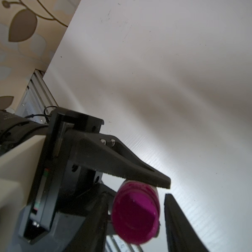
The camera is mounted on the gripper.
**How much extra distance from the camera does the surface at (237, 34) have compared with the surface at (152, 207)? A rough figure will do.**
Looks like 4 inches.

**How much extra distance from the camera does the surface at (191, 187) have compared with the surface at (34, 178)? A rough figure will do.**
Looks like 5 inches.

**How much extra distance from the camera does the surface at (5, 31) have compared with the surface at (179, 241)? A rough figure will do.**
Looks like 15 inches.

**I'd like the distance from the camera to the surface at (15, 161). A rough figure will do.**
The surface at (15, 161) sits about 3 inches away.

